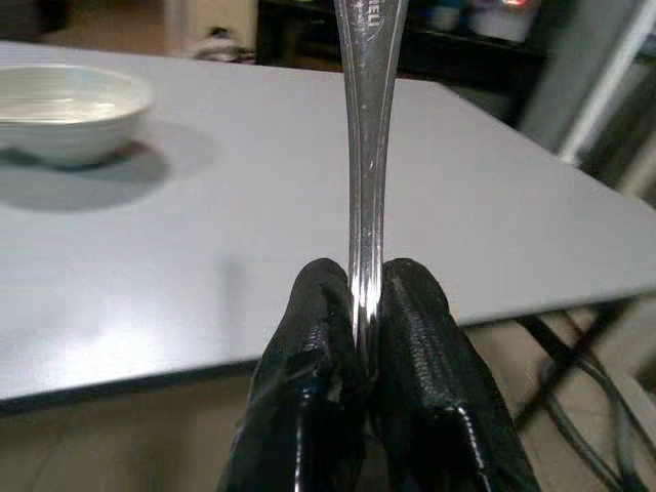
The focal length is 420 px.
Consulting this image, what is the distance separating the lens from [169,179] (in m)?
0.40

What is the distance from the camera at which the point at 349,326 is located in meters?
0.07

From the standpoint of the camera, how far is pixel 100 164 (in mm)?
401

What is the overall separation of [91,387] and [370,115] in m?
0.21

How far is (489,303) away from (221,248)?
215mm

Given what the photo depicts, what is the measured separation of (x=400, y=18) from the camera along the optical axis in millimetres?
93

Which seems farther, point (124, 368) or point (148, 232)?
point (148, 232)

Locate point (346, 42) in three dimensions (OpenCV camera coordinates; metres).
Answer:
(0.004, -0.044, 0.092)

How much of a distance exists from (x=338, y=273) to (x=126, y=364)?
0.19m

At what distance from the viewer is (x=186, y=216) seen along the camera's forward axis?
0.35 metres

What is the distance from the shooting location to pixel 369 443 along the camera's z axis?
0.07 m

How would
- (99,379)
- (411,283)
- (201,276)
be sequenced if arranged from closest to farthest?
(411,283) < (99,379) < (201,276)

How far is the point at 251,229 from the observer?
1.160 feet

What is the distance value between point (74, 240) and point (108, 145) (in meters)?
0.12

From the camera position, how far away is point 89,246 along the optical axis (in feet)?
1.00

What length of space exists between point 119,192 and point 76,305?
0.14 metres

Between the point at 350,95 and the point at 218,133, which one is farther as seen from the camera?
the point at 218,133

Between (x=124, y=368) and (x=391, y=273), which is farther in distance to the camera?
(x=124, y=368)

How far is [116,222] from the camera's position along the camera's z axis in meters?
0.33

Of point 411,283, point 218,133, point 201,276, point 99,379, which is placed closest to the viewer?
point 411,283

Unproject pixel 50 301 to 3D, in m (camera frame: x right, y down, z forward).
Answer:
(-0.173, 0.038, 0.258)

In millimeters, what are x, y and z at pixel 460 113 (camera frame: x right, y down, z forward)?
(257, -249, 806)

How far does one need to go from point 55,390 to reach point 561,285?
37.9 centimetres
